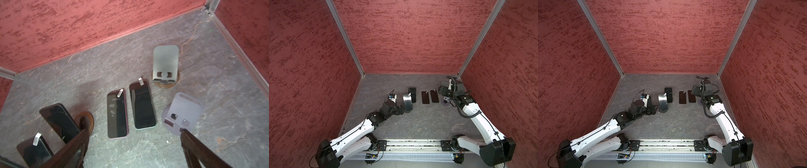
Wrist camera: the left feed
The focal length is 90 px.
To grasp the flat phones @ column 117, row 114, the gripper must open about 7.1 centimeters.
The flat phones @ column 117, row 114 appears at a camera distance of 32.9 centimeters.
